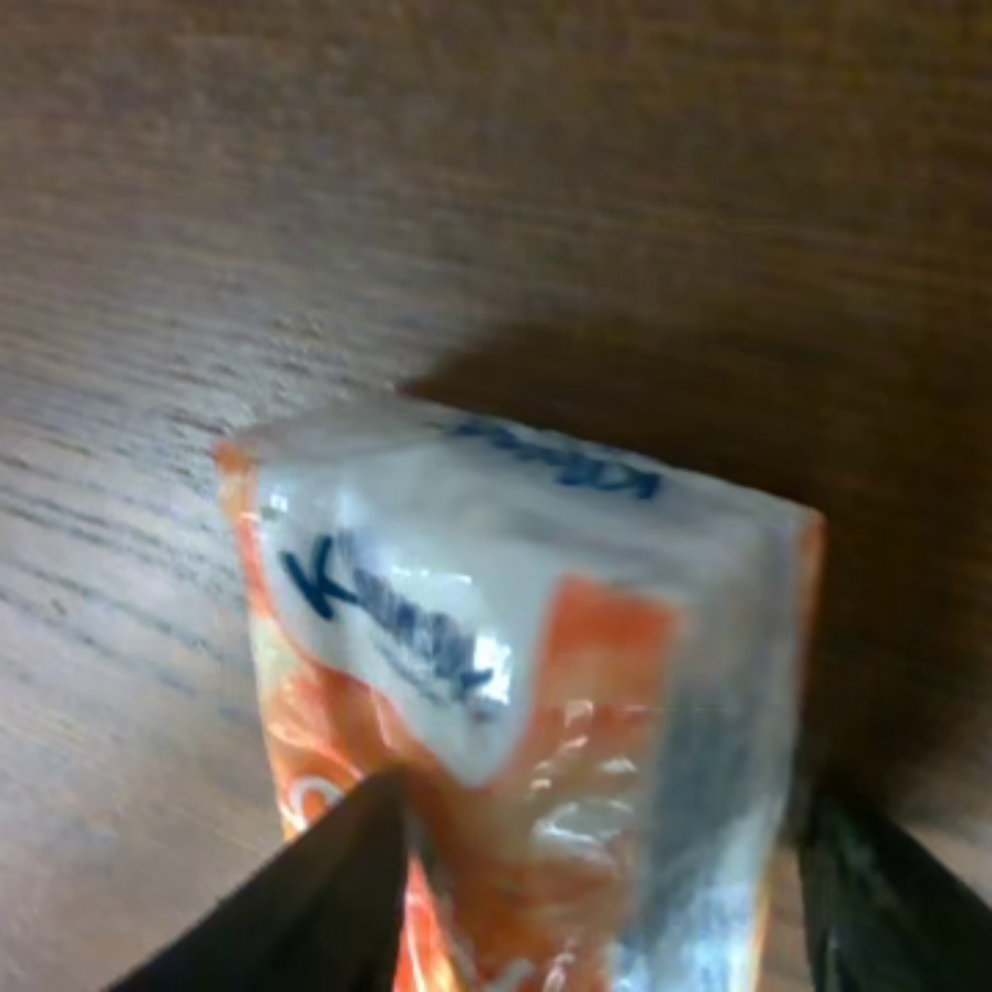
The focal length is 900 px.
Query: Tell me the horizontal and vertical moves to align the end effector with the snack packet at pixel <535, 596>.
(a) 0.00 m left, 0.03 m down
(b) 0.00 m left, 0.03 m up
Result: b
